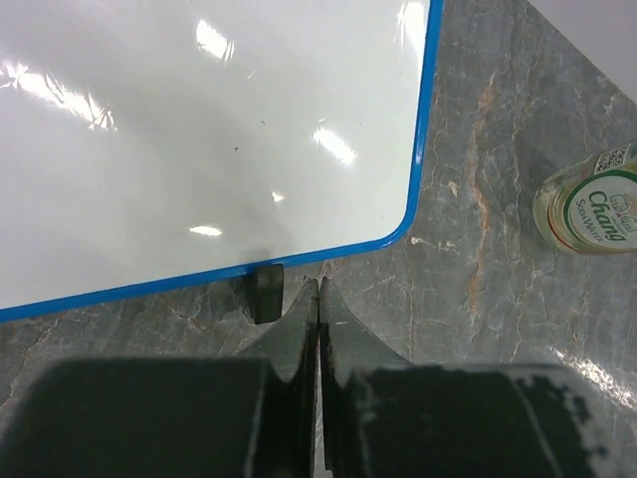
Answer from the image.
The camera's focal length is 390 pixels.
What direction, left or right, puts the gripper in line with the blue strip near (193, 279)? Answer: left
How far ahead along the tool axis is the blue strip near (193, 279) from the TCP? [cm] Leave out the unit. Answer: 1.8
